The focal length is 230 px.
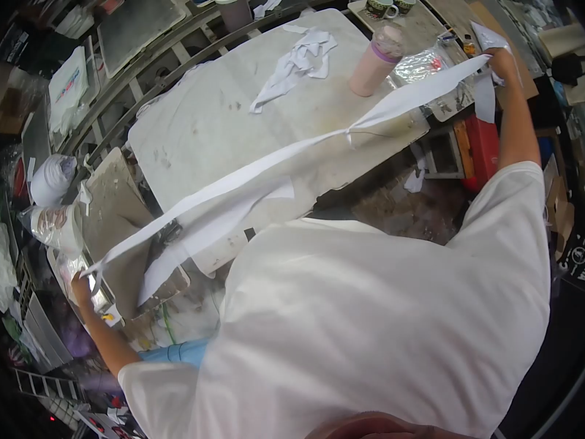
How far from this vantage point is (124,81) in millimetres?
559

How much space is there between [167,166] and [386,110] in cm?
60.8

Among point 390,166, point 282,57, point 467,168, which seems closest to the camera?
point 282,57

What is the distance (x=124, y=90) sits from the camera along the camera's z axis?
62.1 cm

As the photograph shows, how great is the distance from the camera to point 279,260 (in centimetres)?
33.5

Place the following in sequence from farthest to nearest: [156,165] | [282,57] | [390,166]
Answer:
[390,166] > [156,165] > [282,57]

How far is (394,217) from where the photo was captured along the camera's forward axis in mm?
1423

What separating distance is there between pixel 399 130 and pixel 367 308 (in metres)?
0.58

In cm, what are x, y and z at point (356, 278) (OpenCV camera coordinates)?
(7.4, 6.7, 24.6)

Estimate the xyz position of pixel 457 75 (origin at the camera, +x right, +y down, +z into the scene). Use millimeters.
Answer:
(363, -313, 319)

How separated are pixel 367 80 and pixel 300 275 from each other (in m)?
0.51

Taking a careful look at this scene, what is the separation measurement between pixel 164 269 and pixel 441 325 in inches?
28.86

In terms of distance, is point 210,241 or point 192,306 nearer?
point 210,241

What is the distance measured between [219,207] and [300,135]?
0.30 meters

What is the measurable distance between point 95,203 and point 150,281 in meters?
0.37

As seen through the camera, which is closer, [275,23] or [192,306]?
[275,23]

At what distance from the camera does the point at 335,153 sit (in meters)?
0.59

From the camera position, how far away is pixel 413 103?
14.52 inches

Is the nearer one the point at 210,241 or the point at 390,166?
the point at 210,241

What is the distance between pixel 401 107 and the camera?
0.38m

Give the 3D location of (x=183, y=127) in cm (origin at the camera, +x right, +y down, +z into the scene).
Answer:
(-32.6, -27.3, 58.2)

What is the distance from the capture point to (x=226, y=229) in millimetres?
625

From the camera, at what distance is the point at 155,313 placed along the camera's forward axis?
1.48 metres
